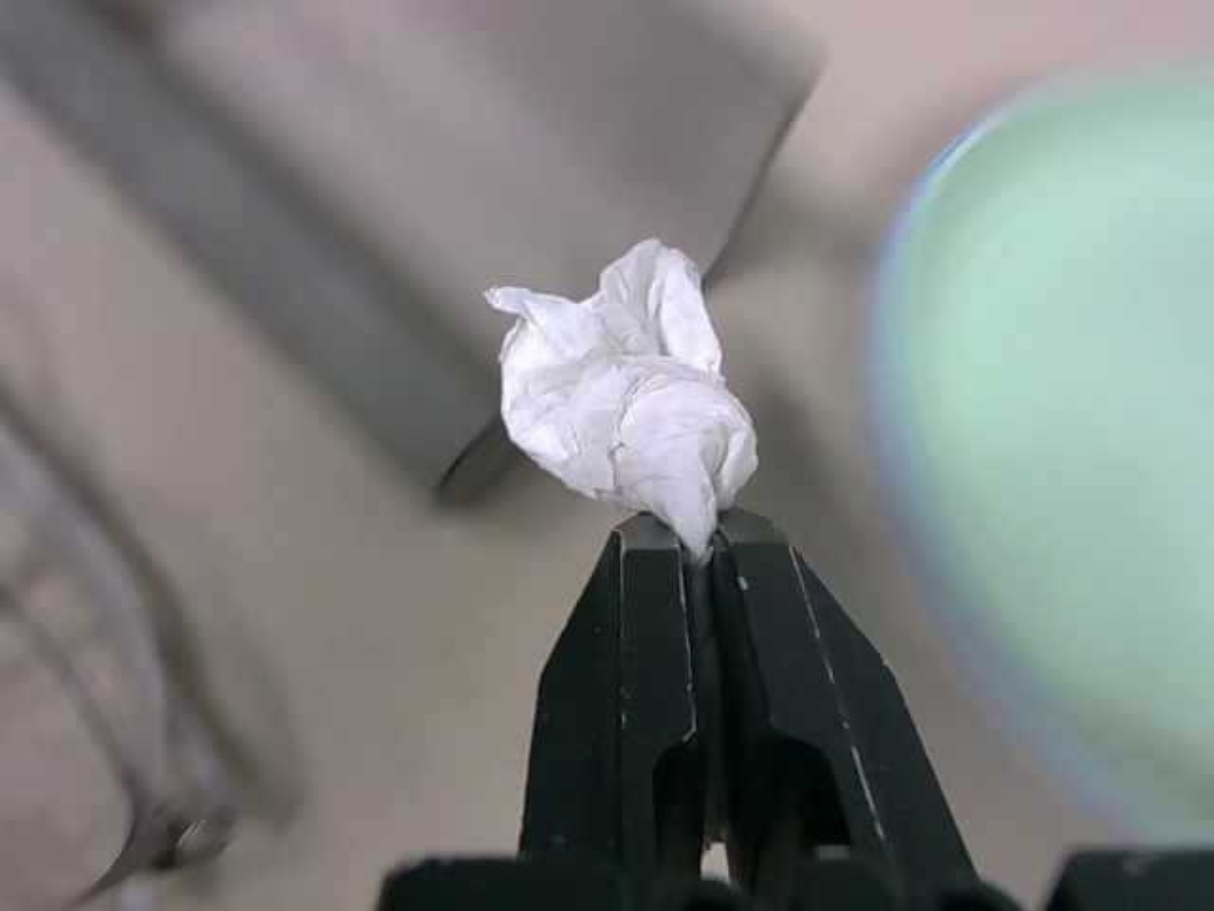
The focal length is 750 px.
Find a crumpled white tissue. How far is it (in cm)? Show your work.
Pixel: (626, 401)
Opposite edges: (519, 447), (725, 381)
Span in pixels = √((725 - 519)² + (447 - 381)²) = 216 px
Physical span ≈ 3.0 cm
Depth = focal length · physical span / span in pixels = 750 · 3.0 / 216 = 10.4 cm
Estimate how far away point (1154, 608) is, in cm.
15.7
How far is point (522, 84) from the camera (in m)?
0.204
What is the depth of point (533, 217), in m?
0.188
